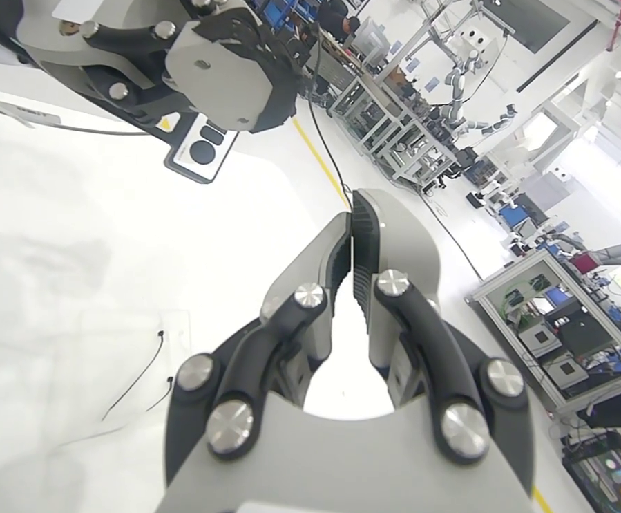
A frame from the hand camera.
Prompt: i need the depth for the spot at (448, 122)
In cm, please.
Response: Maybe 365.8 centimetres.

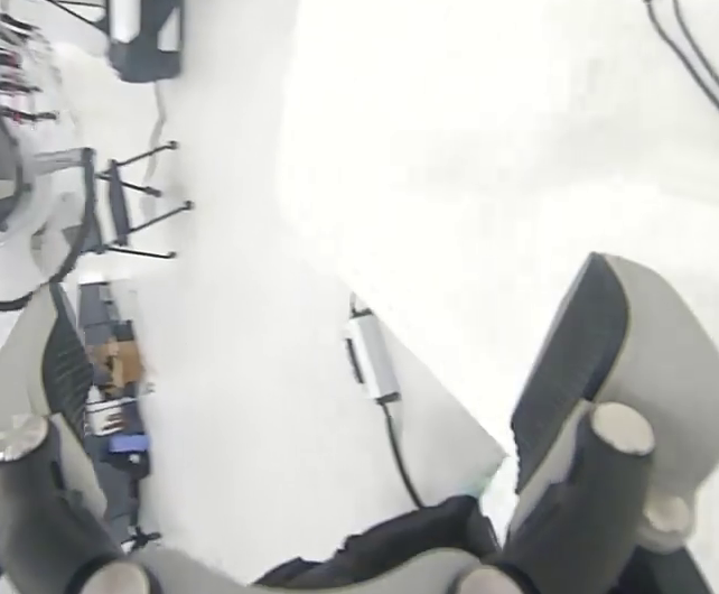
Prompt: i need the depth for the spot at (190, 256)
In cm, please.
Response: Maybe 291.9 centimetres.

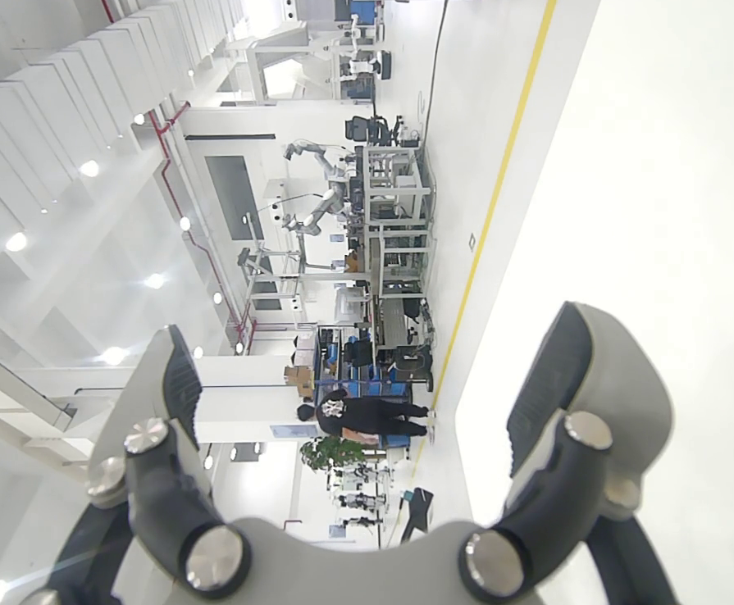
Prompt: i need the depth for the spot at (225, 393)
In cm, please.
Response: Maybe 586.4 centimetres.

